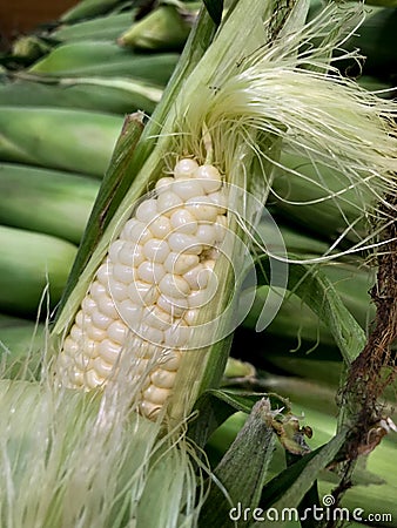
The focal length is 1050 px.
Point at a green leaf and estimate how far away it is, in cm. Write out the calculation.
Pixel: (322, 304)
Opposite edges: (266, 256), (363, 346)
Apparent size = √((363 − 266)² + (346 − 256)²) = 132 px
Actual size ≈ 5.3 cm
Distance from the camera = focal length × actual size / apparent size = 1050 × 5.3 / 132 = 42.2 cm
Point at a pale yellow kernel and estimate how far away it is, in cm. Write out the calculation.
Pixel: (180, 263)
Opposite edges: (165, 265), (199, 259)
Apparent size = √((199 − 165)² + (265 − 259)²) = 35 px
Actual size ≈ 1.3 cm
Distance from the camera = focal length × actual size / apparent size = 1050 × 1.3 / 35 = 39.0 cm
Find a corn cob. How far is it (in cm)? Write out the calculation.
Pixel: (155, 281)
Opposite edges: (96, 386), (209, 166)
Apparent size = √((209 − 96)² + (386 − 166)²) = 247 px
Actual size ≈ 9.6 cm
Distance from the camera = focal length × actual size / apparent size = 1050 × 9.6 / 247 = 40.8 cm
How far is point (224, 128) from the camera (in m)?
0.412
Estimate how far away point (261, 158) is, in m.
0.416
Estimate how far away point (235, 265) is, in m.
0.409
